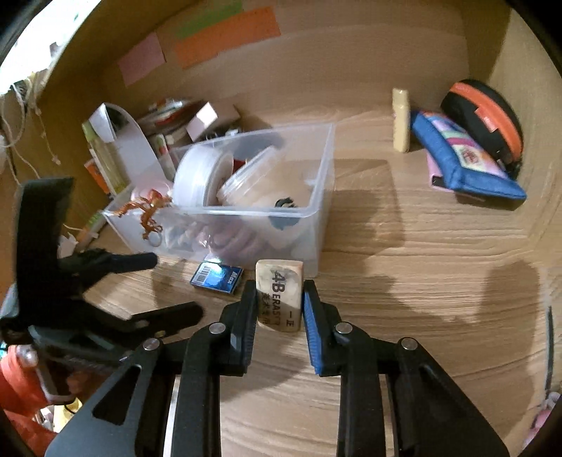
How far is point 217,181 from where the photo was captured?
6.31 inches

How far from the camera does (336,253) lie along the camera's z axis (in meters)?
0.186

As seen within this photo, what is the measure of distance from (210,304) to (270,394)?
9.4 cm

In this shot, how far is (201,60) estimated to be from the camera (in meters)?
0.292

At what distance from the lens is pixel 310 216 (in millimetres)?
121

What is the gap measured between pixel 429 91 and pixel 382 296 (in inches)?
13.28

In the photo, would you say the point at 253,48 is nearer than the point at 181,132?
Yes

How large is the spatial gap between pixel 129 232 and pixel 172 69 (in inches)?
13.65

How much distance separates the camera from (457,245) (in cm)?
15.2

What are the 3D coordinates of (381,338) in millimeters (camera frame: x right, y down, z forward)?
(71, 71, 123)

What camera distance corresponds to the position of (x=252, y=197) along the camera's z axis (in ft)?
0.499

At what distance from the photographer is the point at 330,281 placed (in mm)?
168

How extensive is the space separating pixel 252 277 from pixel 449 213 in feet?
0.712

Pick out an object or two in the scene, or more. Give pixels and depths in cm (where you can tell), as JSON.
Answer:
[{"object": "blue pouch", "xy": [467, 165]}, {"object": "white file holder", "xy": [129, 140], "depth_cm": 30.8}, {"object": "blue box", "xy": [217, 277], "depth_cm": 18.9}, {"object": "clear plastic bin", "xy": [245, 210]}, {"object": "white tape roll", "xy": [200, 175], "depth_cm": 15.2}, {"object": "lidded tub", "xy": [253, 179], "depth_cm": 14.9}]

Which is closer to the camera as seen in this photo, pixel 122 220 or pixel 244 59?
pixel 122 220

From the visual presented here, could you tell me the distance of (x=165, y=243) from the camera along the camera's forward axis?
20.8 cm

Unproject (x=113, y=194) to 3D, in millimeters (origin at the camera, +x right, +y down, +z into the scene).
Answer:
(-360, -87, 372)

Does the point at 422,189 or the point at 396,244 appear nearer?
the point at 396,244
